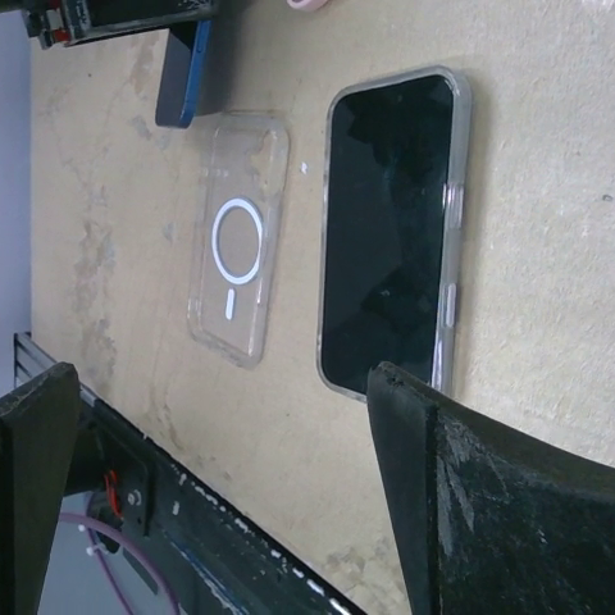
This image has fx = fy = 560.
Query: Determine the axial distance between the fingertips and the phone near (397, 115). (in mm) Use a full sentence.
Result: The gripper's remaining advance to be level with the phone near (397, 115) is 140 millimeters.
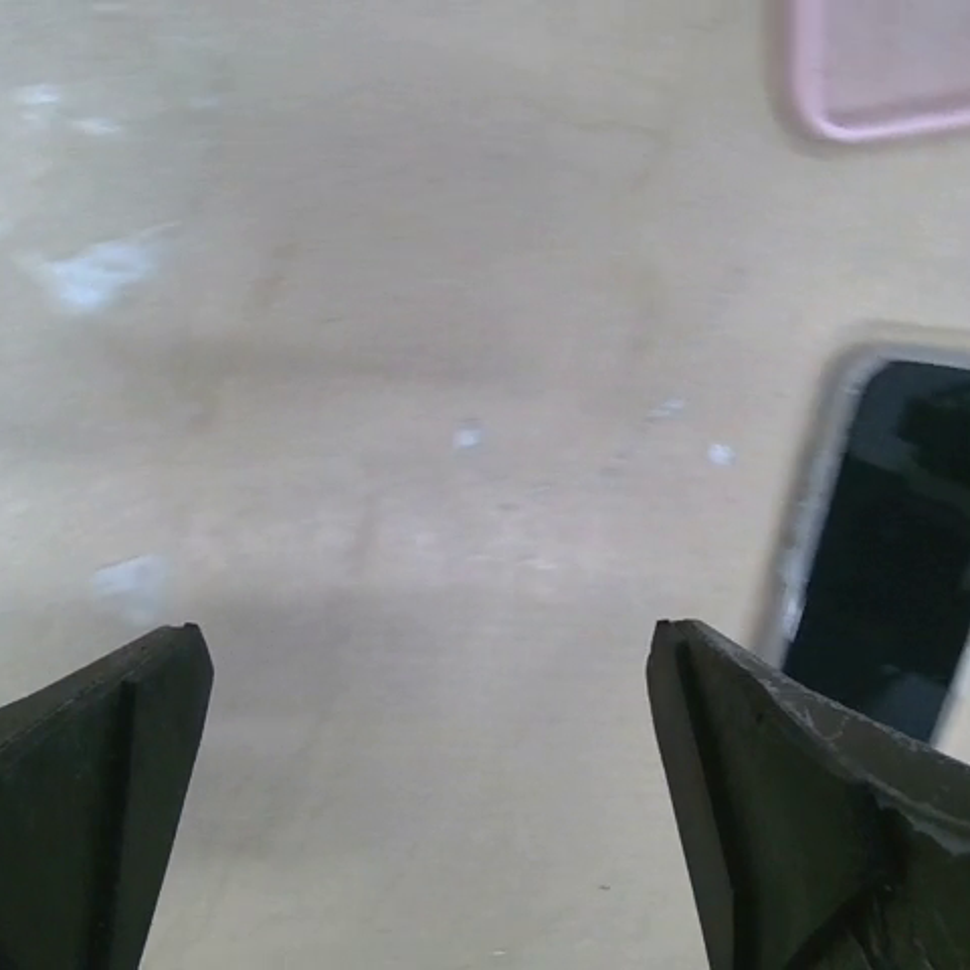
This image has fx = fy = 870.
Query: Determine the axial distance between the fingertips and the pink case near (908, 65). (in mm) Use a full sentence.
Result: The gripper's remaining advance to be level with the pink case near (908, 65) is 135 millimeters.
